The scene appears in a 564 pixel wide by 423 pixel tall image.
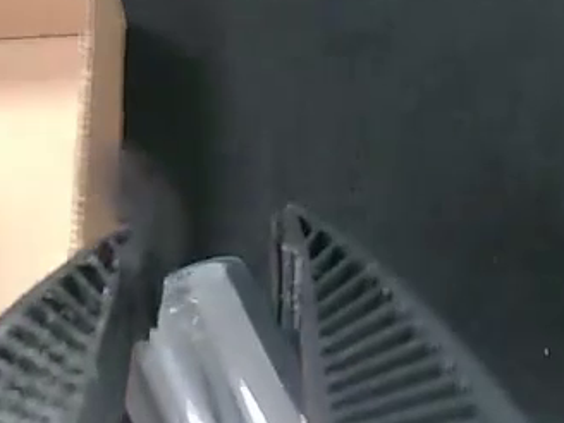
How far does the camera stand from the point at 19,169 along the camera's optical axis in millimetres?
236

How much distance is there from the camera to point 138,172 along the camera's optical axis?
0.775ft

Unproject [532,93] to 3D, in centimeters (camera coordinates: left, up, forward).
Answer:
(-7.5, 3.6, 23.8)

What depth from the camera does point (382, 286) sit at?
0.114 metres

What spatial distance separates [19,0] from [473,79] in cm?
14.1

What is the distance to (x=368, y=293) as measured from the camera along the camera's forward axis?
0.372ft

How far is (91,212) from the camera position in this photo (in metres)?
0.200

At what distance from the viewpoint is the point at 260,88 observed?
9.54 inches

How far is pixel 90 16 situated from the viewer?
8.06 inches

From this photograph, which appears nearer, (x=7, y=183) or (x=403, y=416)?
(x=403, y=416)

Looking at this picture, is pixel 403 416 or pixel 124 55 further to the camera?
pixel 124 55

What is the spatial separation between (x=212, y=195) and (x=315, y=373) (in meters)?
0.137

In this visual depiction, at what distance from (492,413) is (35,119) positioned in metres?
0.186

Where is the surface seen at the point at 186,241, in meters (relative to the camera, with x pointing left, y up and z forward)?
(0.028, -0.009, 0.230)

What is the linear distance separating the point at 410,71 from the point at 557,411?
0.337ft

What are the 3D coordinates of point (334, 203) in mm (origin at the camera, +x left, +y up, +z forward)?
(-15, 2, 231)

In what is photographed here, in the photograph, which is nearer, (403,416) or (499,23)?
(403,416)

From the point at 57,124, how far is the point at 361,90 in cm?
9.6

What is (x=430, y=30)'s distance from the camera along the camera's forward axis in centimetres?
24.5

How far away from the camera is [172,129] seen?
24.0 cm
